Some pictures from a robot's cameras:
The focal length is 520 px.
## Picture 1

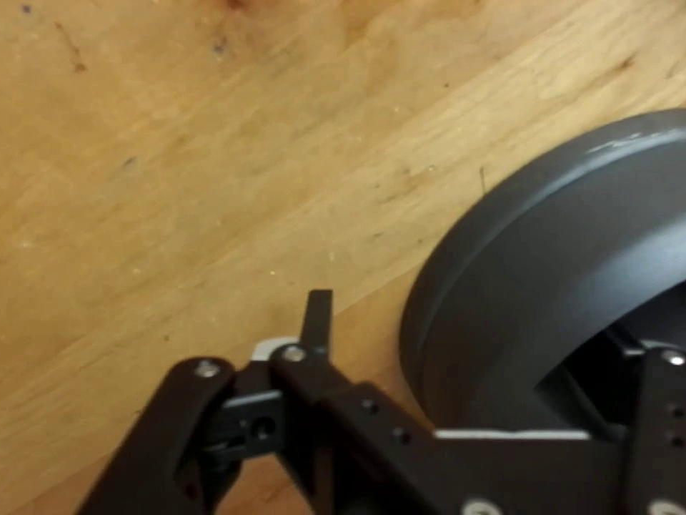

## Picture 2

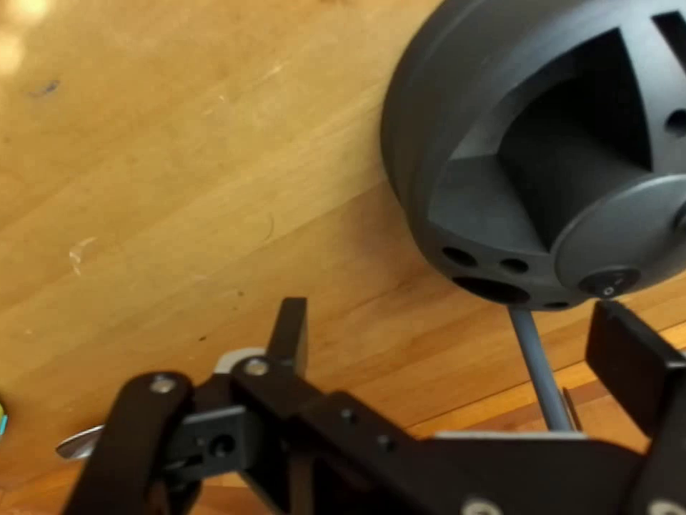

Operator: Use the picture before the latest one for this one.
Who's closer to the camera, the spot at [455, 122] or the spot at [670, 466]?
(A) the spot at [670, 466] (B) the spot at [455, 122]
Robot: (A) the spot at [670, 466]
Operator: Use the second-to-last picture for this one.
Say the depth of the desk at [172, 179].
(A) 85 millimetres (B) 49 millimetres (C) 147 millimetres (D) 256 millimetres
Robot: (C) 147 millimetres
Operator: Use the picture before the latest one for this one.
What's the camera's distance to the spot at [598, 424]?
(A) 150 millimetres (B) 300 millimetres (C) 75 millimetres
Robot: (A) 150 millimetres
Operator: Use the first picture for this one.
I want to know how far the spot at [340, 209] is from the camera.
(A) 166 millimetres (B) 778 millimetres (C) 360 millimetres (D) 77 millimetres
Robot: (A) 166 millimetres
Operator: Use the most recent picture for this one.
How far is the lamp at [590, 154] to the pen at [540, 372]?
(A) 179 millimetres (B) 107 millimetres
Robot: (B) 107 millimetres
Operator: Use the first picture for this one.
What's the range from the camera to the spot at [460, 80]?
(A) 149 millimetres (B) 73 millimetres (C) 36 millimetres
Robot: (A) 149 millimetres
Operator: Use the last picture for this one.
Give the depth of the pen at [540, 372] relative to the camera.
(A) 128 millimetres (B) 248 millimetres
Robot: (B) 248 millimetres
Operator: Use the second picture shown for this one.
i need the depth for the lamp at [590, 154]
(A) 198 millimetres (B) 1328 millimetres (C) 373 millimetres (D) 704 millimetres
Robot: (A) 198 millimetres
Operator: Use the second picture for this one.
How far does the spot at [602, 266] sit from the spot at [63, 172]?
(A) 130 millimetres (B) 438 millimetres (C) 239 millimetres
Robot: (C) 239 millimetres
